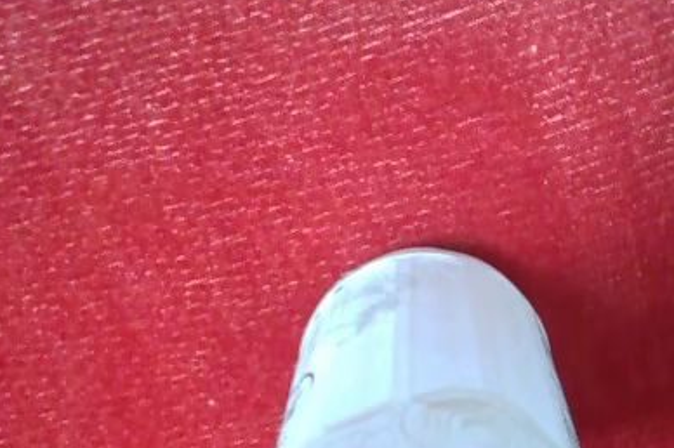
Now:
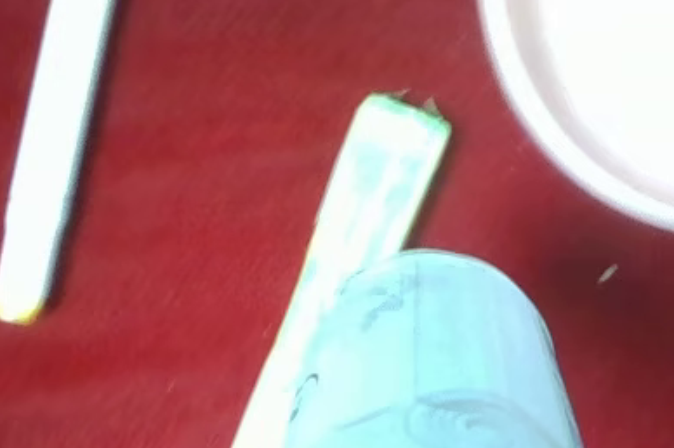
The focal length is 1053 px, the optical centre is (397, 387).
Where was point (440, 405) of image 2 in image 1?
moved
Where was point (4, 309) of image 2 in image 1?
out of view
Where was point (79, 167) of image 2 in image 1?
out of view
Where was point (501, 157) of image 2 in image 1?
out of view
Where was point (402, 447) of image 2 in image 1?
moved
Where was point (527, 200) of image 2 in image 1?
out of view
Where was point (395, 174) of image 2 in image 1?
out of view
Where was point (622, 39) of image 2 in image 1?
out of view
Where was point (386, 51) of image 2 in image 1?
out of view
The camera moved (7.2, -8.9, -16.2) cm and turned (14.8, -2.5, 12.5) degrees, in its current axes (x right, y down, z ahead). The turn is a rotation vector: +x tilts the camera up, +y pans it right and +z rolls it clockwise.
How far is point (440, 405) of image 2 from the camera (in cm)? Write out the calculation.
Match in image 1: it moved, so can't triangulate
Depth by eye ~ 12.6 cm
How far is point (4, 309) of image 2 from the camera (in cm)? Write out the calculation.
Match in image 1: out of view, so can't triangulate
Depth by eye ~ 34.9 cm
